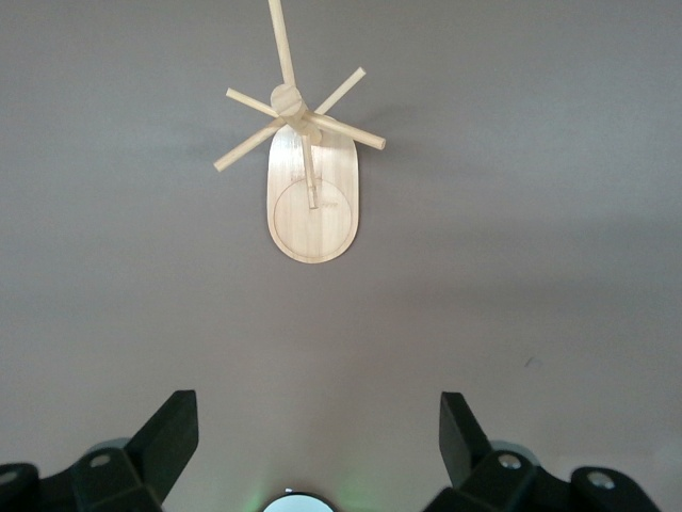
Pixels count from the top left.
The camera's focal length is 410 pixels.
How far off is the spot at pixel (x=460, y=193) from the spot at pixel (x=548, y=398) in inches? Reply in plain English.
I'd say 14.9 inches.
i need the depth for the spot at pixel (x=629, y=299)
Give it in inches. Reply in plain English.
It's roughly 25.9 inches from the lens.
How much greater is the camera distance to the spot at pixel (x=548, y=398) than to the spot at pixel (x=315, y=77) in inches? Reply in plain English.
Approximately 3.8 inches.
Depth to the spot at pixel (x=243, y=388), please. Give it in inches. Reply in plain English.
The spot at pixel (x=243, y=388) sits about 27.3 inches away.
